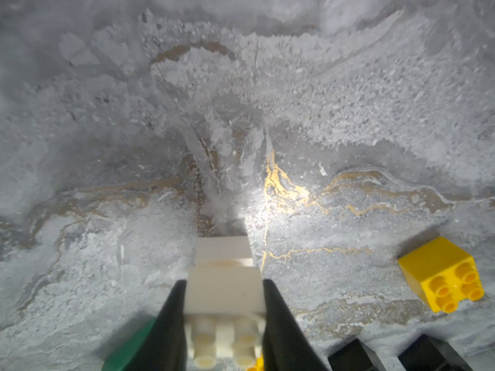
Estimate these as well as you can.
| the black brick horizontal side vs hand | right |
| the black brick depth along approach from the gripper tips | 2.5 centimetres |
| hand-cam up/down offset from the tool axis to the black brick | 10.3 centimetres down |
